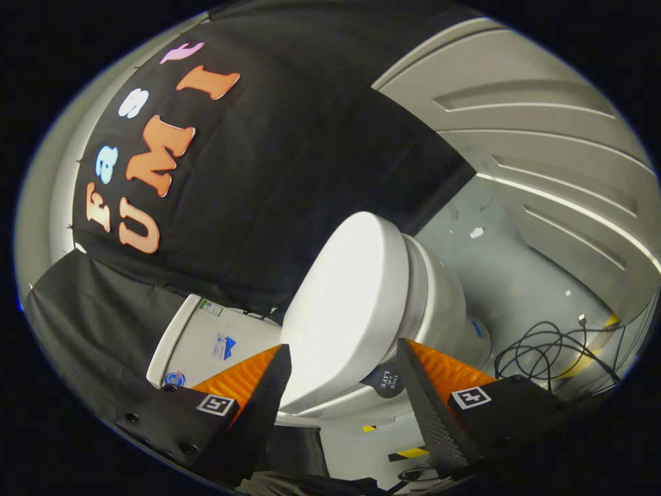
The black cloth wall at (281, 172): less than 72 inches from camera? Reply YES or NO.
YES

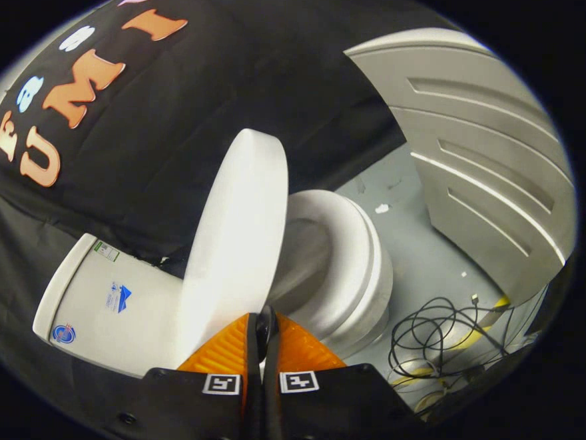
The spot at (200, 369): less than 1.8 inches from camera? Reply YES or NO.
NO

